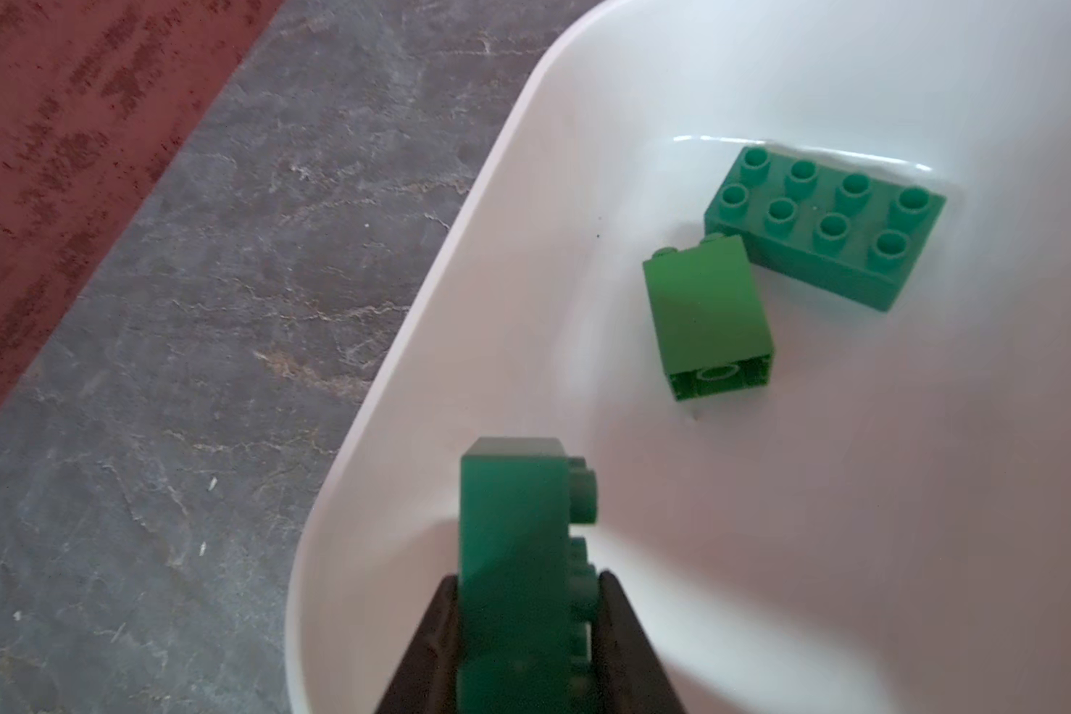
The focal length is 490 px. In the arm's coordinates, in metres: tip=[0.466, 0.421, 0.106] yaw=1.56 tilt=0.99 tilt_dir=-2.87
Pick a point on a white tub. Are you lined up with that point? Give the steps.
White tub: pixel (887, 538)
Going straight down, the gripper lands at: (513, 608)
Offset right in the picture ≈ 0.082 m
Offset up in the picture ≈ 0.014 m
Picture right, in the arm's axes = (cos(yaw), sin(yaw)) = (cos(1.56), sin(1.56)) = (0.011, 1.000)
Picture up, in the arm's axes = (-sin(yaw), cos(yaw)) = (-1.000, 0.011)
Move = offset right · picture right + offset up · picture up = 0.082 · (0.011, 1.000) + 0.014 · (-1.000, 0.011) = (-0.013, 0.082) m
Goal = tip + move = (0.466, 0.421) + (-0.013, 0.082) = (0.453, 0.503) m
Distance to move = √((-0.013)² + 0.082²) = 0.083 m
Lined up (within 0.02 m)? 0.083 ≥ 0.02, so no
